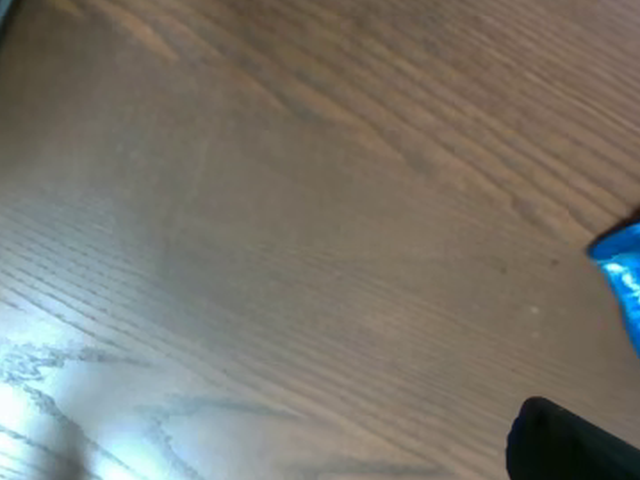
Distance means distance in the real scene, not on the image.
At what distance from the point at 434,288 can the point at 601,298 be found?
12.8 centimetres

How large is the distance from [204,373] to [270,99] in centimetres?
18.3

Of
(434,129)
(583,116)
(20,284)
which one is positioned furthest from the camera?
(583,116)

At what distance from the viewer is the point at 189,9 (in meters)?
0.345

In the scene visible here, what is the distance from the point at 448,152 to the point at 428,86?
0.046 metres

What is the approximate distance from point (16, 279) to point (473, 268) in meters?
0.301

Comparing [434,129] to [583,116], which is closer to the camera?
[434,129]

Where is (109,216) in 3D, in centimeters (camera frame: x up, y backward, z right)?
(1.4, -34.7, -13.1)

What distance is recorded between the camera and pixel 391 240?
1.307 feet

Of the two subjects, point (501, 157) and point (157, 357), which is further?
point (501, 157)

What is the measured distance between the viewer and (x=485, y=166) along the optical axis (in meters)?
0.410

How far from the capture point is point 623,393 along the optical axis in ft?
1.511

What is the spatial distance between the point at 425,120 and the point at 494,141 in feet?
0.170

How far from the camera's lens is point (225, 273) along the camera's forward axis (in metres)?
0.371

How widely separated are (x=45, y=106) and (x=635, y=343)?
17.30 inches

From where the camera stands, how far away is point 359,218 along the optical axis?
39.1cm

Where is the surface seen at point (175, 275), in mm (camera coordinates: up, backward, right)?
(-23, -362, -93)

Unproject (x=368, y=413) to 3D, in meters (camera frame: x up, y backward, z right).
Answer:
(-0.118, -0.409, 0.031)

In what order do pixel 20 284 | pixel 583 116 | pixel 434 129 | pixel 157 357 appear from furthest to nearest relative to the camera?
pixel 583 116 > pixel 434 129 > pixel 157 357 > pixel 20 284

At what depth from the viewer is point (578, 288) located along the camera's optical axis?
44.0 cm

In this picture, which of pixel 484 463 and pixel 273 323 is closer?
pixel 273 323

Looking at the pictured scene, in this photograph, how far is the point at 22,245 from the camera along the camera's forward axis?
0.335 m

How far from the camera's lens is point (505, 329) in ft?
1.408
